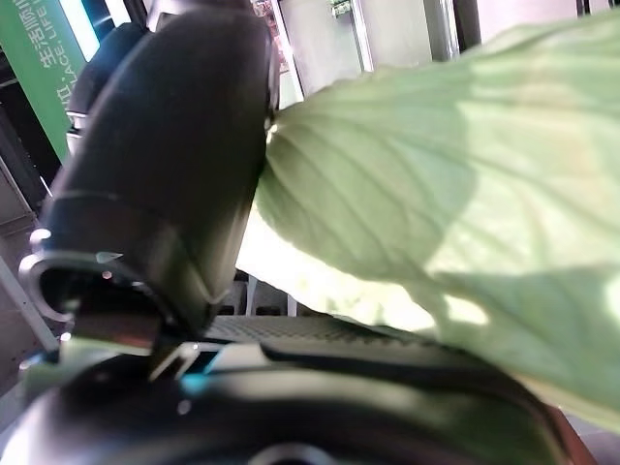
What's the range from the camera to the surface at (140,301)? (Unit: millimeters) Estimated at 55 millimeters.
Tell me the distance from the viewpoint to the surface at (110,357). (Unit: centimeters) Estimated at 5 centimeters.
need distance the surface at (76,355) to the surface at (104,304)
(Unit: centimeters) approx 1 centimeter
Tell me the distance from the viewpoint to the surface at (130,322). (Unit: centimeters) The camera is 5 centimeters from the surface at (130,322).
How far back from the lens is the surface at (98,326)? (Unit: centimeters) Close to 5 centimeters.
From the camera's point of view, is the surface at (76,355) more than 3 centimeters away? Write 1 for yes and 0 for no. 1
